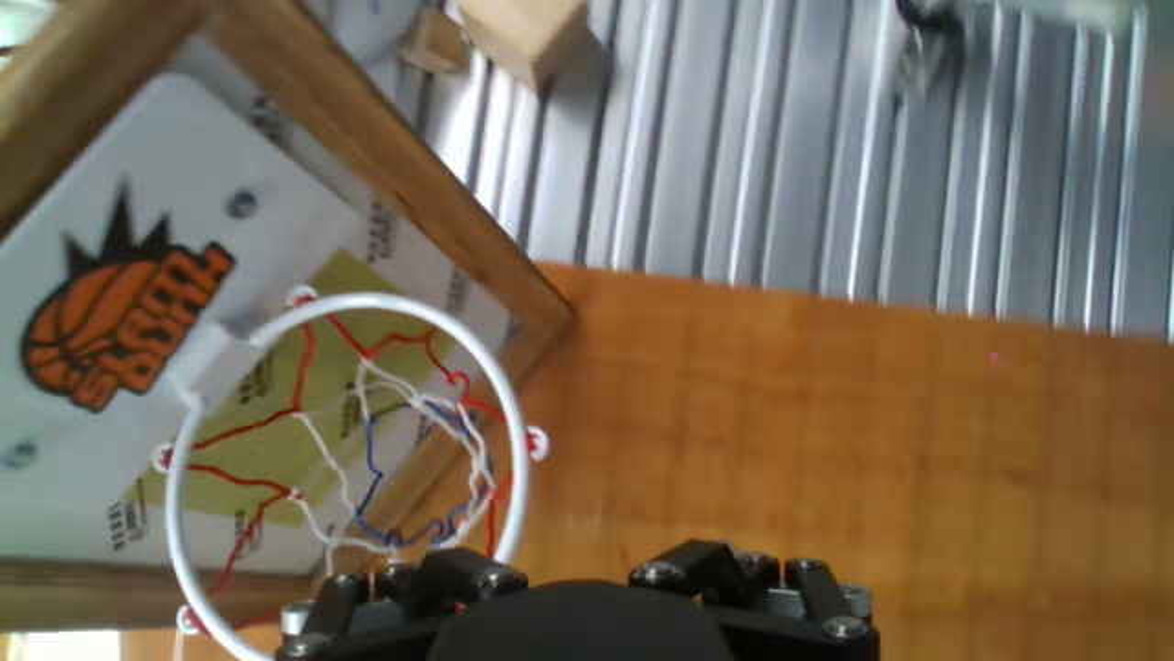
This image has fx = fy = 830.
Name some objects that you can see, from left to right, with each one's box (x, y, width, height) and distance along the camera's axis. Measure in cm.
- mini basketball hoop: [154, 286, 393, 373], 41.0 cm
- cardboard box: [400, 7, 70, 66], 52.5 cm

